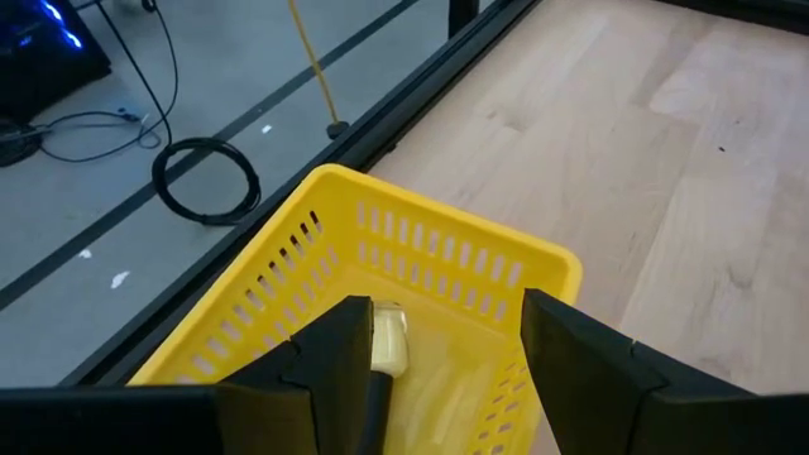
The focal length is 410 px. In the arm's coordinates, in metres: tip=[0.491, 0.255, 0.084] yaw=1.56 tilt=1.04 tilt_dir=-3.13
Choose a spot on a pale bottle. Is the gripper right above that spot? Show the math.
Pale bottle: at (387, 340)
Where the gripper would land: (438, 397)
Offset right in the image ~ -0.021 m
Offset up in the image ~ 0.017 m
Image right, in the arm's axes = (cos(yaw), sin(yaw)) = (cos(1.56), sin(1.56)) = (0.011, 1.000)
Image up, in the arm's axes = (-sin(yaw), cos(yaw)) = (-1.000, 0.011)
Move = offset right * image right + offset up * image up = -0.021 * (0.011, 1.000) + 0.017 * (-1.000, 0.011) = (-0.017, -0.021) m
Goal = tip + move = (0.491, 0.255) + (-0.017, -0.021) = (0.474, 0.234) m
Distance to move = sqrt((-0.017)**2 + (-0.021)**2) = 0.027 m
Lined up (within 0.02 m)? 0.027 >= 0.02, so no
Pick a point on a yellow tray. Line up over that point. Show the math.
Yellow tray: at (430, 273)
Where the gripper would land: (438, 397)
Offset right in the image ~ -0.002 m
Offset up in the image ~ 0.046 m
Image right, in the arm's axes = (cos(yaw), sin(yaw)) = (cos(1.56), sin(1.56)) = (0.011, 1.000)
Image up, in the arm's axes = (-sin(yaw), cos(yaw)) = (-1.000, 0.011)
Move = offset right * image right + offset up * image up = -0.002 * (0.011, 1.000) + 0.046 * (-1.000, 0.011) = (-0.046, -0.001) m
Goal = tip + move = (0.491, 0.255) + (-0.046, -0.001) = (0.445, 0.254) m
Distance to move = sqrt((-0.046)**2 + (-0.001)**2) = 0.046 m
Lined up before the move (within 0.02 m)? 0.046 >= 0.02, so no
